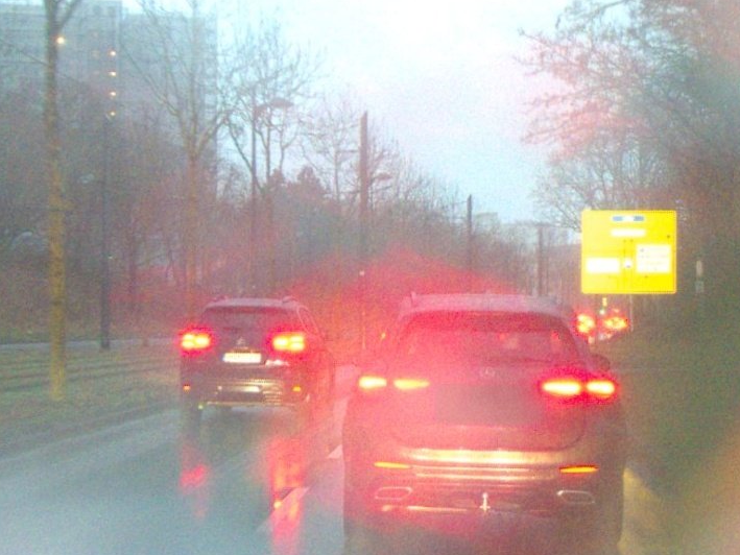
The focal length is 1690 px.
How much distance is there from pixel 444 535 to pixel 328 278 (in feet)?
5.35

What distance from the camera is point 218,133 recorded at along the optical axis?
33.8m

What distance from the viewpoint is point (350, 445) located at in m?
10.1

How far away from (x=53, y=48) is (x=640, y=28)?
41667 mm

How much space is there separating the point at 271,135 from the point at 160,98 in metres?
10.4

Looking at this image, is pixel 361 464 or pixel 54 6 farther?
pixel 54 6

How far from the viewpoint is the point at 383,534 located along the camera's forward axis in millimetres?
10107

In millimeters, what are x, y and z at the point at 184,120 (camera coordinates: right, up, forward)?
(-3679, 2973, 33848)

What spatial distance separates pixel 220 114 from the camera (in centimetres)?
3235

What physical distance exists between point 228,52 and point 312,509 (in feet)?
82.3

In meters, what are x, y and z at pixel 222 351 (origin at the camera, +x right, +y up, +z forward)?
(-1.92, -0.93, 22.26)

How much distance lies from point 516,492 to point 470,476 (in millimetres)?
294

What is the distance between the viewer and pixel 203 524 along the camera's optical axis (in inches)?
392

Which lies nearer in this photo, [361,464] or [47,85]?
[361,464]

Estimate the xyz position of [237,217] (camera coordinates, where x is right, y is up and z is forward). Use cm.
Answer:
(-173, 75, 2225)

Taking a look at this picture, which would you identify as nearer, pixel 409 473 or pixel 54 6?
pixel 409 473

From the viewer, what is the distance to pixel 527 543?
394 inches

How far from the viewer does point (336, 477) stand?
396 inches

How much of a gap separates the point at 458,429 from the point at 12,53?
4197 centimetres

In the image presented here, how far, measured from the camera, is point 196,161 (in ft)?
111

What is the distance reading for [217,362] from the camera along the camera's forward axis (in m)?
22.1
